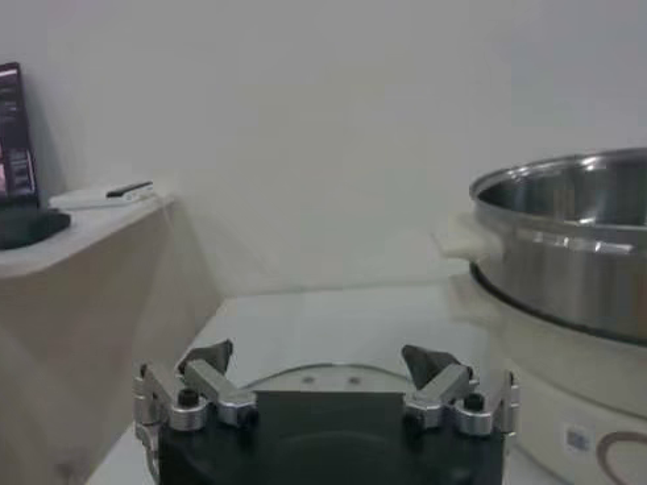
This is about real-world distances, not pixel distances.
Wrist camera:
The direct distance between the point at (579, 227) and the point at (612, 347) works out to 7.9 cm.
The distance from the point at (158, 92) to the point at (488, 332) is 63.1 cm.
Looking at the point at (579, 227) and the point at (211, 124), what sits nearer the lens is the point at (579, 227).
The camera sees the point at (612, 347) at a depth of 28.0 cm.
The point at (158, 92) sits 71.8 cm from the camera.
